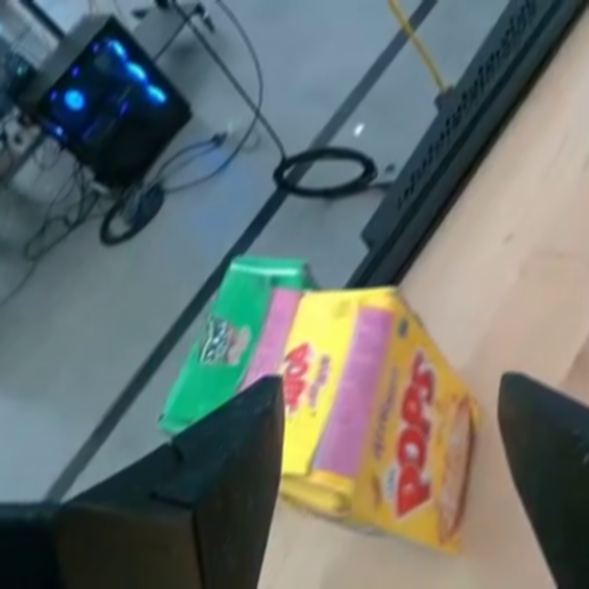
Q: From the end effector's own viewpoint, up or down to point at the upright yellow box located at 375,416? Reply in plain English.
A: Move the hand down.
